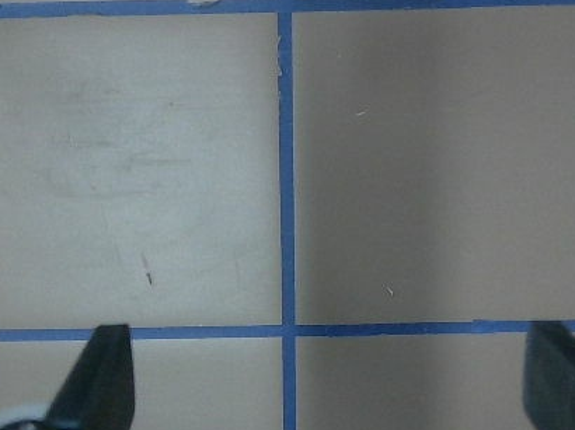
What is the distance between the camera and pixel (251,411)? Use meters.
Its depth is about 0.522 meters.
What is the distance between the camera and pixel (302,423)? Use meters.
Its depth is about 0.525 meters.
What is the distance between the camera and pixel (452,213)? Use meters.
Its depth is about 0.470 meters.
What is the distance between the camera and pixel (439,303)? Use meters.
Its depth is about 0.492 meters.
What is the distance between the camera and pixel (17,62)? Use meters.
Its depth is about 0.434 meters.
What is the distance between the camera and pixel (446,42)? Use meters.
Its depth is about 0.431 meters.
